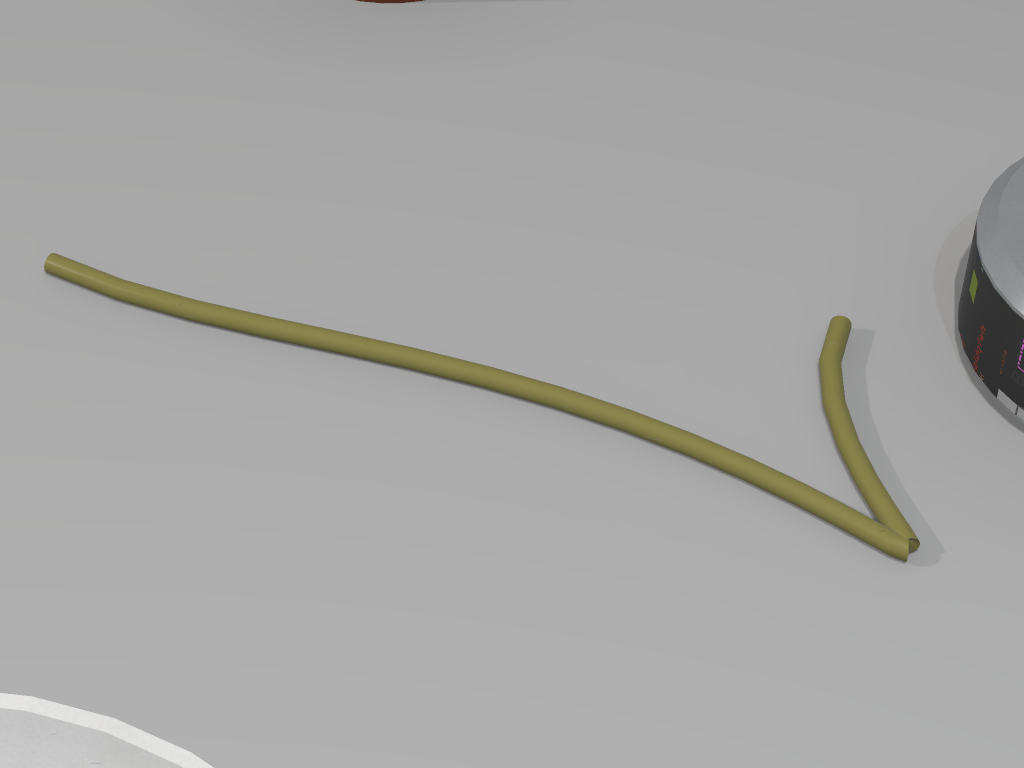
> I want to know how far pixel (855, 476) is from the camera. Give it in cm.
46.5 cm or so.
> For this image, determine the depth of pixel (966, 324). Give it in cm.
48.9 cm or so.
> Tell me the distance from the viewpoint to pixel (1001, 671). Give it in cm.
I'd estimate 43.2 cm.
